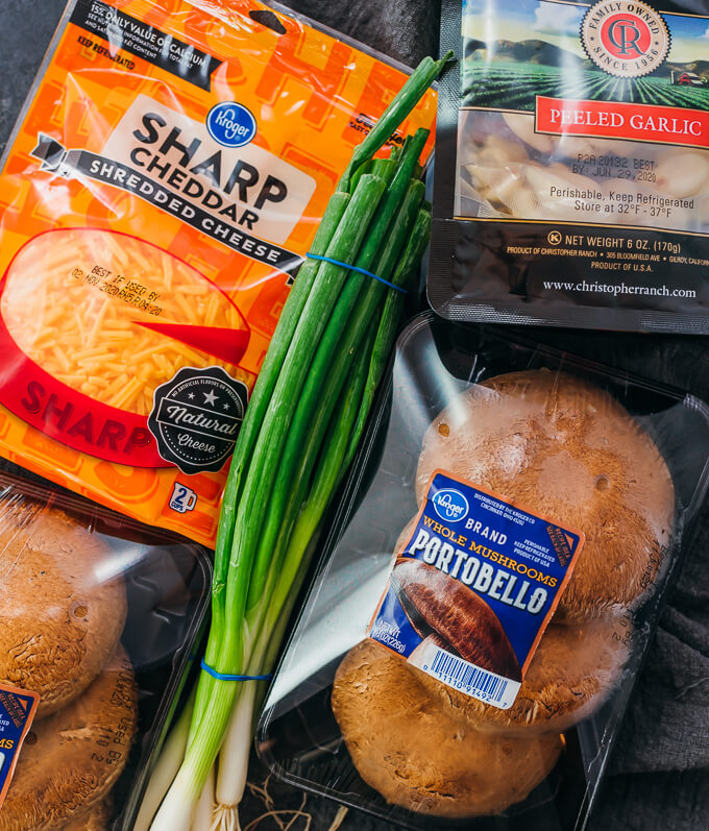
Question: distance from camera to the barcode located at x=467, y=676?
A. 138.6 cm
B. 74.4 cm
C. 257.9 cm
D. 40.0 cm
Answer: D.

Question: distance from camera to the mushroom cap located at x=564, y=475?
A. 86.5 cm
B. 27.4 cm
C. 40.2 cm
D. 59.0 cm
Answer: C.

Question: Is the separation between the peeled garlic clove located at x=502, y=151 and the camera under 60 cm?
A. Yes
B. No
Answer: A.

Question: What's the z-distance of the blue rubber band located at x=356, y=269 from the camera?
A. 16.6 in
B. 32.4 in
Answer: A.

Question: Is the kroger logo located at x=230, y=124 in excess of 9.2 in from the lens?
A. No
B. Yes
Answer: B.

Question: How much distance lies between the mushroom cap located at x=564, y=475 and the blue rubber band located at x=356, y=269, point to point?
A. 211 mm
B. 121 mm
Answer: B.

